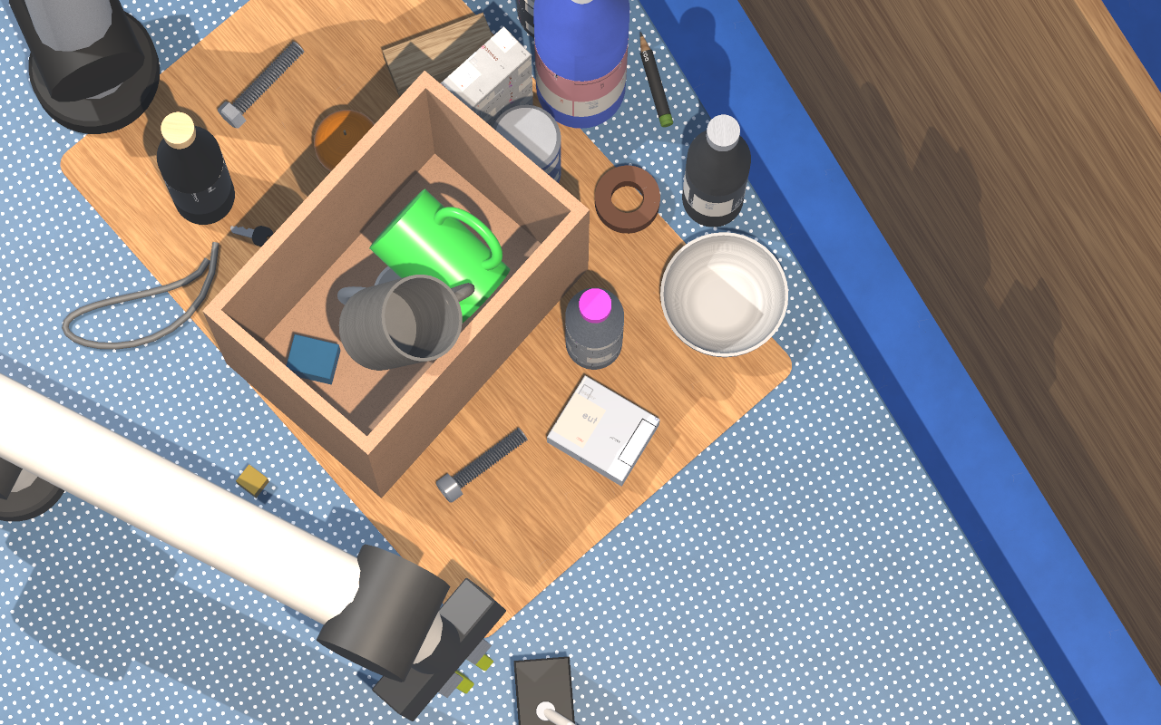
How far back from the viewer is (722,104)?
403.8 cm

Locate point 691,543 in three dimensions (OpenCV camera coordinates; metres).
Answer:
(0.106, 0.172, 3.235)

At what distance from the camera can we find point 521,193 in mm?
3169

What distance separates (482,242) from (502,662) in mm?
409

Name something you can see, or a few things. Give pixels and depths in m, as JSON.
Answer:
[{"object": "block", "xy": [436, 52], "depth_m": 3.311}]

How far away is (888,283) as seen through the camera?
13.095 ft

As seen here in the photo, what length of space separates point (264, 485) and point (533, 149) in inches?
16.16

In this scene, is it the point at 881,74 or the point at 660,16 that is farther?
the point at 660,16

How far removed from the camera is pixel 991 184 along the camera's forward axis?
342.1 centimetres

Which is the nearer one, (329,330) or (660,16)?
(329,330)

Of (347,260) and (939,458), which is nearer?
(347,260)

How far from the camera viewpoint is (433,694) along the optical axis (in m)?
3.024

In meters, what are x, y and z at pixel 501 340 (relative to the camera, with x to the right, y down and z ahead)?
(-0.074, -0.021, 3.173)

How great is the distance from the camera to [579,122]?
330.3 cm

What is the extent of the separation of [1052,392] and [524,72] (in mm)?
778

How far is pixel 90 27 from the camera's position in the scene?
122.18 inches

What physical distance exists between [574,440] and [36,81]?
24.80 inches

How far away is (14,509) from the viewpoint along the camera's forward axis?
10.512 feet
